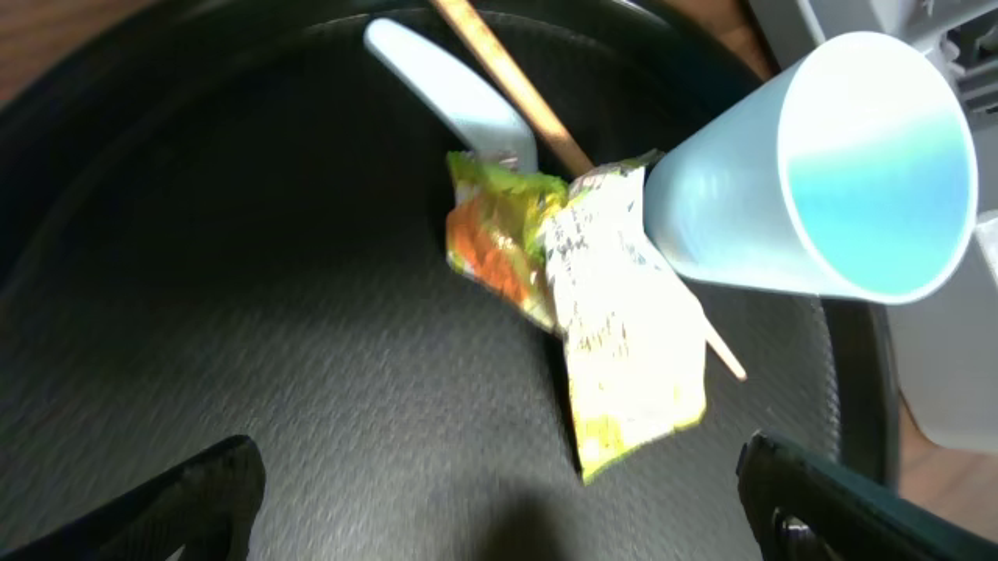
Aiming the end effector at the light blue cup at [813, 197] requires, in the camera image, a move up.
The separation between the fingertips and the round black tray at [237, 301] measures 11 cm.
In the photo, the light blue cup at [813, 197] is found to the right of the gripper.
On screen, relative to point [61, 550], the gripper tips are higher.
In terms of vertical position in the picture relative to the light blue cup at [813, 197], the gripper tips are further down.
